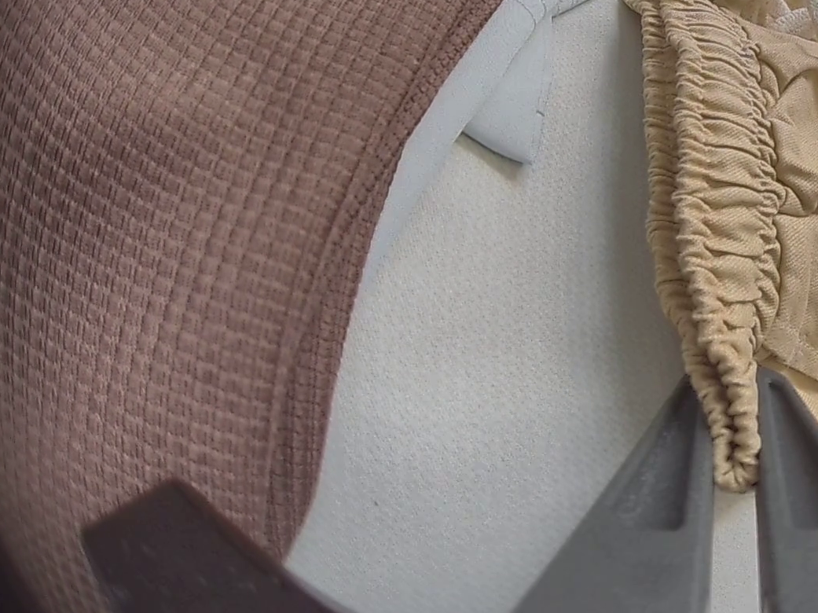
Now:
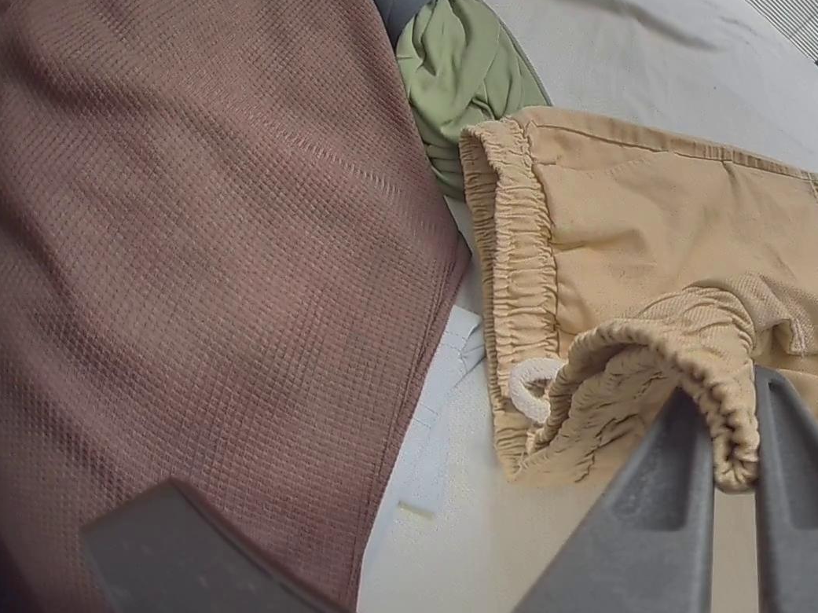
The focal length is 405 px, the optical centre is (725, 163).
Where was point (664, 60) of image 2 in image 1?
out of view
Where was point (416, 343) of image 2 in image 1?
out of view
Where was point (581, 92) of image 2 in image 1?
out of view
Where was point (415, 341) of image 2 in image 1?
out of view
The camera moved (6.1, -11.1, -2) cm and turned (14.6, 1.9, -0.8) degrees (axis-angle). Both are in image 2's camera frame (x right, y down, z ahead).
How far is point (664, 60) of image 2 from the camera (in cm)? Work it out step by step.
In image 1: out of view, so can't triangulate
Estimated depth ≈ 46.2 cm
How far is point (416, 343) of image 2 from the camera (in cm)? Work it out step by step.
In image 1: out of view, so can't triangulate
Estimated depth ≈ 12.3 cm
